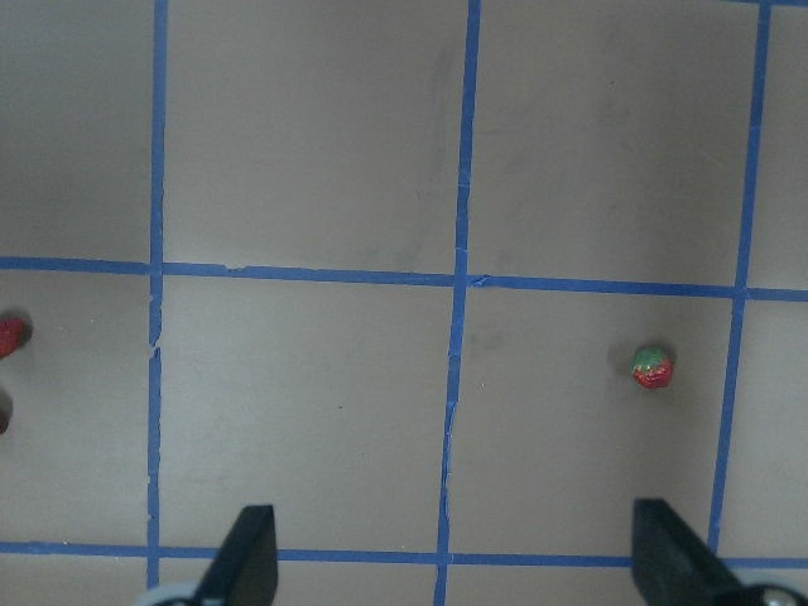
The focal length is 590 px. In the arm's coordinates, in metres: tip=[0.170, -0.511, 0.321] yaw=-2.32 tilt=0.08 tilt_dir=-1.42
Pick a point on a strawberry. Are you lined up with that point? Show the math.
Strawberry: pixel (13, 327)
Where the gripper would land: (404, 360)
Error right in the picture ≈ -0.303 m
Error up in the picture ≈ 0.035 m
Picture right, in the arm's axes = (cos(yaw), sin(yaw)) = (cos(-2.32), sin(-2.32)) = (-0.681, -0.732)
Picture up, in the arm's axes = (-sin(yaw), cos(yaw)) = (0.732, -0.681)
Move = error right · picture right + error up · picture up = -0.303 · (-0.681, -0.732) + 0.035 · (0.732, -0.681) = (0.232, 0.198) m
Goal = tip + move = (0.170, -0.511) + (0.232, 0.198) = (0.402, -0.313) m
Distance to move = √(0.232² + 0.198²) = 0.305 m
Lined up (within 0.02 m)? 0.305 ≥ 0.02, so no
